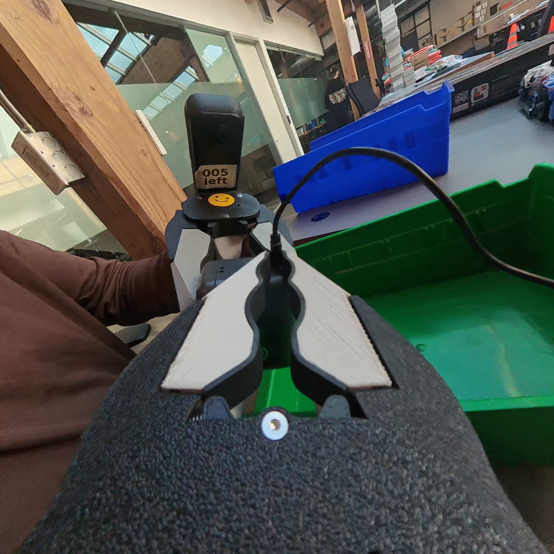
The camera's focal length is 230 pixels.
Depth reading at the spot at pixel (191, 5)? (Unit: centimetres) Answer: 275 cm
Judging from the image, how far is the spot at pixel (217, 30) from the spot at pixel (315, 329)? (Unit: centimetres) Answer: 458 cm
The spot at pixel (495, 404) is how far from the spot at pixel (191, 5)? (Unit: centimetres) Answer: 435 cm
